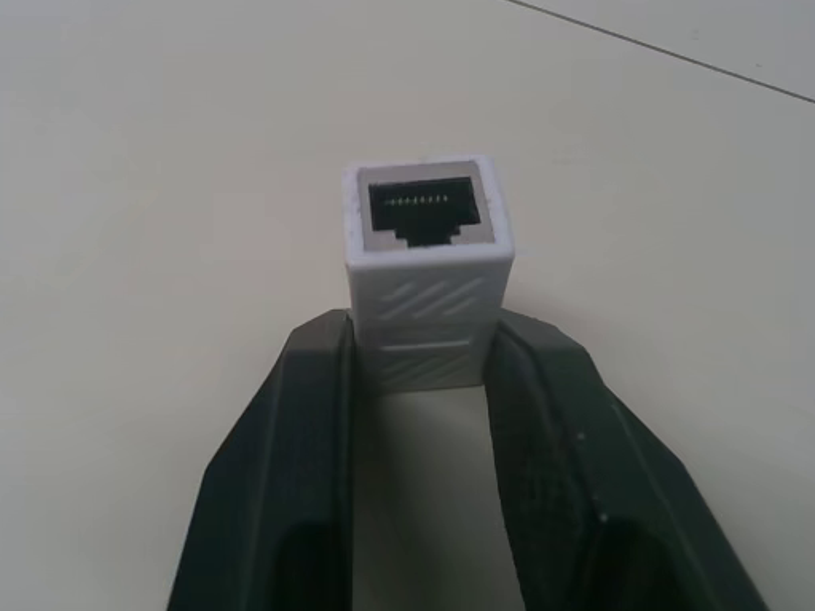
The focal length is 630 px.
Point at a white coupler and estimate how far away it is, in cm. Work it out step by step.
Position in the image: (426, 268)
Opposite edges: (349, 282), (511, 267)
Span in pixels = √((511 − 349)² + (282 − 267)²) = 163 px
Actual span ≈ 2.0 cm
Distance = focal length × actual span / span in pixels = 630 × 2.0 / 163 = 7.7 cm
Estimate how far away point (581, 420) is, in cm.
6.4
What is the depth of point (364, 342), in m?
0.088
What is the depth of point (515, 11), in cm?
17.7
